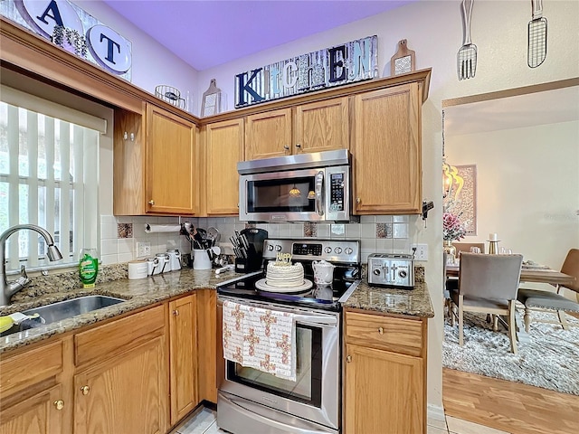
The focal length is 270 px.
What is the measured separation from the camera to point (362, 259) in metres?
2.00

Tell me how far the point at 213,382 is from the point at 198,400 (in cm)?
17

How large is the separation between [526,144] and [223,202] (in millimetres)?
4891

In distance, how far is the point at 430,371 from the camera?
1.83 meters

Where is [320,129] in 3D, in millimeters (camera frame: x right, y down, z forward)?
(217, -606, 1856)

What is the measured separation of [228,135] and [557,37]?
7.23 ft

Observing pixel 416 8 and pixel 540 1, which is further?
pixel 416 8

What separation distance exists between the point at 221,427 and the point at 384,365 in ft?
3.72

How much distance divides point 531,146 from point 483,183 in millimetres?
816

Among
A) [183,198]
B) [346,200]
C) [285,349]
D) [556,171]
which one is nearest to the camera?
[285,349]

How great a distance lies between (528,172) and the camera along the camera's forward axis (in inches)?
167

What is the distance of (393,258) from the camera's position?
5.40ft

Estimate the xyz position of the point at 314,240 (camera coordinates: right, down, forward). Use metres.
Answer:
(0.19, 0.18, 2.05)

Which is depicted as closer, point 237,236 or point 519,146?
point 237,236

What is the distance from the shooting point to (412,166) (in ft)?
5.30

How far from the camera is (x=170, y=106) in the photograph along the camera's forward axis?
6.66ft

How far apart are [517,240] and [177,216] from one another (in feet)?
16.7

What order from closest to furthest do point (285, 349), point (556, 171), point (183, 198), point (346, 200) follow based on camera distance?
point (285, 349), point (346, 200), point (183, 198), point (556, 171)

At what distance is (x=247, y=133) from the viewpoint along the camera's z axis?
2.10 m

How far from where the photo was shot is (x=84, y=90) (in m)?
1.51

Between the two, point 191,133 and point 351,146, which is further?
point 191,133

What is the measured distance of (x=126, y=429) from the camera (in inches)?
52.0

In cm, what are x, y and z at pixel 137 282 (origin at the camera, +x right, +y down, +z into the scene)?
(-105, 45, 184)
